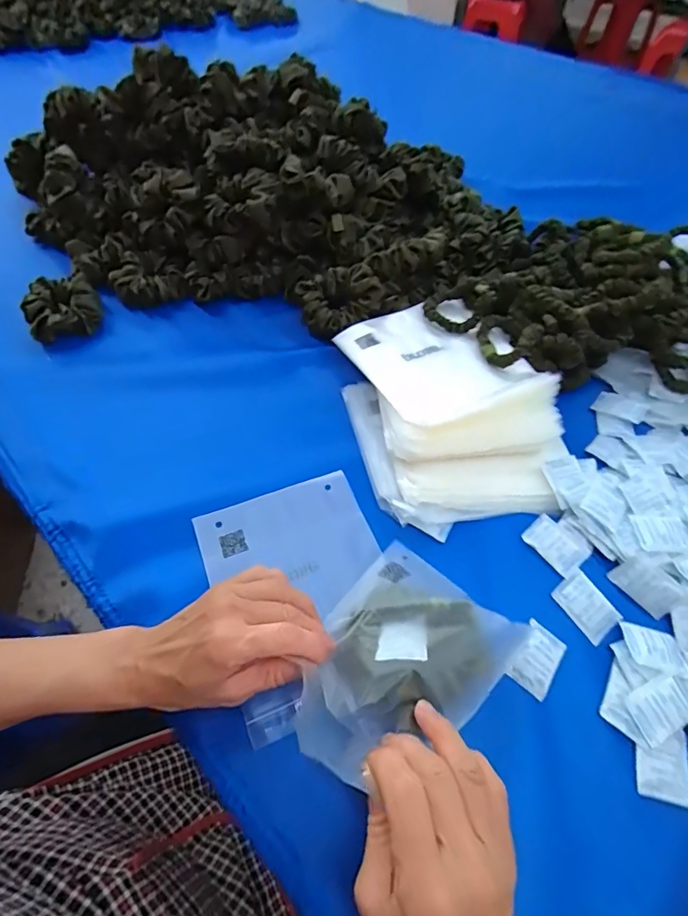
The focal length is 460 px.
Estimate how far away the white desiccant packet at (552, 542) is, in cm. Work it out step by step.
Opposite edges: (534, 520), (582, 564)
Physical size ~ 5.3 cm
Size in the image = sqrt((582 - 534)**2 + (564 - 520)**2) = 65 px
Depth = focal length * physical size / size in the image = 460 * 5.3 / 65 = 37.5 cm
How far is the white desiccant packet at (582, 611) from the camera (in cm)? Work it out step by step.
Opposite edges: (563, 580), (609, 632)
Physical size ~ 5.4 cm
Size in the image = sqrt((609 - 563)**2 + (632 - 580)**2) = 69 px
Depth = focal length * physical size / size in the image = 460 * 5.4 / 69 = 36.0 cm
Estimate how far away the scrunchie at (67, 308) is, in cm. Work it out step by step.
Opposite edges: (23, 316), (101, 300)
Physical size ~ 9.1 cm
Size in the image = sqrt((101 - 23)**2 + (316 - 300)**2) = 80 px
Depth = focal length * physical size / size in the image = 460 * 9.1 / 80 = 52.3 cm
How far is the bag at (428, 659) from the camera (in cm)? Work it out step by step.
Opposite edges: (457, 586), (328, 768)
Physical size ~ 15.1 cm
Size in the image = sqrt((457 - 328)**2 + (768 - 586)**2) = 223 px
Depth = focal length * physical size / size in the image = 460 * 15.1 / 223 = 31.1 cm
